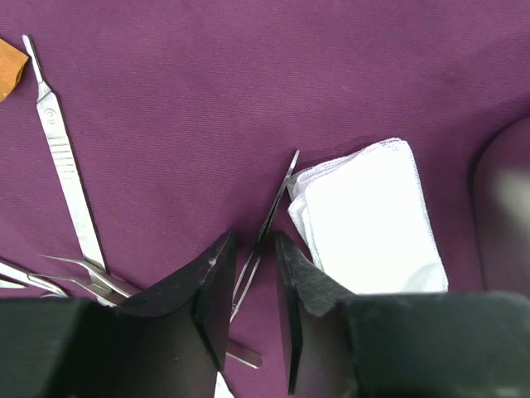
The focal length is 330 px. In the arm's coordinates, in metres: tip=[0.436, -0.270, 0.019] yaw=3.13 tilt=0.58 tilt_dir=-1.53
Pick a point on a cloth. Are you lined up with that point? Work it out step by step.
Cloth: at (358, 211)
Going straight down, the gripper lands at: (254, 238)
Error right in the picture ≈ 0.042 m
Error up in the picture ≈ 0.018 m
Picture right, in the arm's axes = (cos(yaw), sin(yaw)) = (cos(3.13), sin(3.13)) = (-1.000, 0.012)
Picture up, in the arm's axes = (-sin(yaw), cos(yaw)) = (-0.012, -1.000)
Move = error right × picture right + error up × picture up = 0.042 × (-1.000, 0.012) + 0.018 × (-0.012, -1.000) = (-0.042, -0.017) m
Goal = tip + move = (0.436, -0.270) + (-0.042, -0.017) = (0.394, -0.287) m
Length of the move = √((-0.042)² + (-0.017)²) = 0.045 m
Lined up (within 0.02 m)? 0.045 ≥ 0.02, so no
